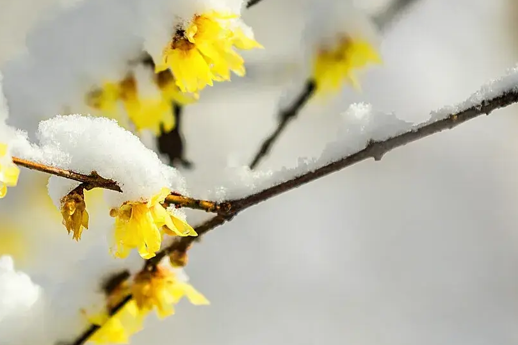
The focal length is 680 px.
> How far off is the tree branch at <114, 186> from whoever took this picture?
It's roughly 15.9 cm from the lens.
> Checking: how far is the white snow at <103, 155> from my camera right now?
Somewhere near 16.2 cm.
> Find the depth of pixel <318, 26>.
Looks like 24.3 cm.
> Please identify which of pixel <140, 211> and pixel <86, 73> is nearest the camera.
Pixel <140, 211>, it seems.
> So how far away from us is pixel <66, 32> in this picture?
Roughly 24.5 cm from the viewpoint.
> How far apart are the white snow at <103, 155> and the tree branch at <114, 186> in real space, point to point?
About 0.9 cm.
